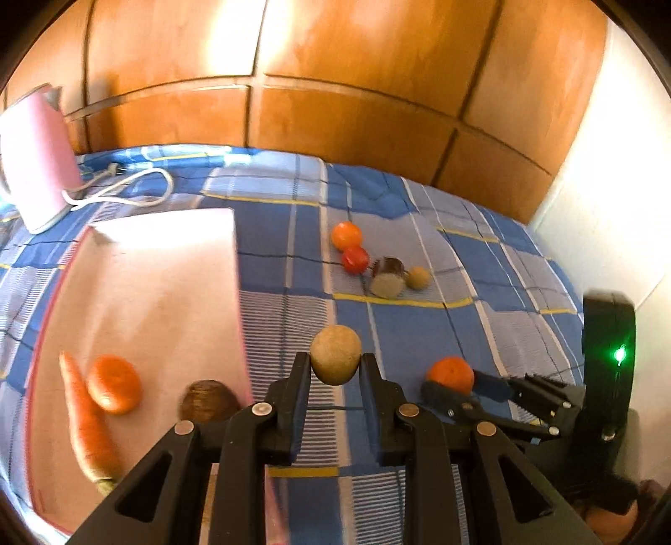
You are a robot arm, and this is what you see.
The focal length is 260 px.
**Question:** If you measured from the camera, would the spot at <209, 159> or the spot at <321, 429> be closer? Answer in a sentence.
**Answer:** The spot at <321, 429> is the nearer one.

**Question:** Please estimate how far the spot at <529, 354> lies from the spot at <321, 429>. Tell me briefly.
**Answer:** Best guess: 26.6 cm.

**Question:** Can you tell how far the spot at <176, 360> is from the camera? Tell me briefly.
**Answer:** Around 16.3 cm.

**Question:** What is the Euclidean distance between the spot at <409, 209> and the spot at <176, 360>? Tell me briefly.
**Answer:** About 34.5 cm.

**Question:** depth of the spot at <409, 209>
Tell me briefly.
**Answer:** Looks like 35.4 cm.

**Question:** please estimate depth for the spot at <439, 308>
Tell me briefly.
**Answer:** About 26.6 cm.

